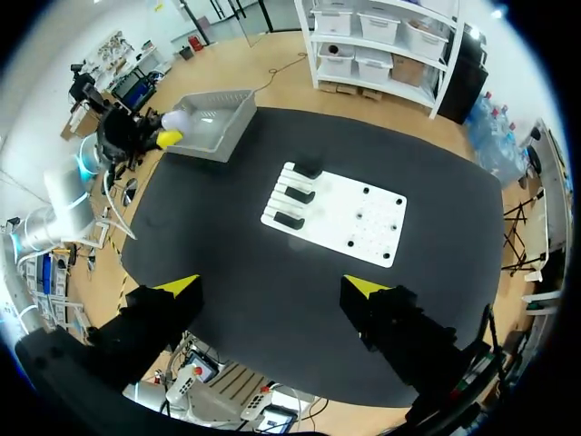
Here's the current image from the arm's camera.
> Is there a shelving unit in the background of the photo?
Yes, a white shelving unit stands in the background.
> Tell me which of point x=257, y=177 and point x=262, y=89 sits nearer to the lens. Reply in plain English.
Point x=257, y=177, I think.
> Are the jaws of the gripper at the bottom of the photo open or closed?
The jaws are open, with a wide gap between them.
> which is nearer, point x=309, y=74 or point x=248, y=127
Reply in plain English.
I'd say point x=248, y=127.
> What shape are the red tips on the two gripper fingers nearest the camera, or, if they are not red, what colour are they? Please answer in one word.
Yellow
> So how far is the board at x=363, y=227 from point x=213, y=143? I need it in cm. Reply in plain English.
Approximately 49.0cm.
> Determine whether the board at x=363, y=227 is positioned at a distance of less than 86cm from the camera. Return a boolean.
True
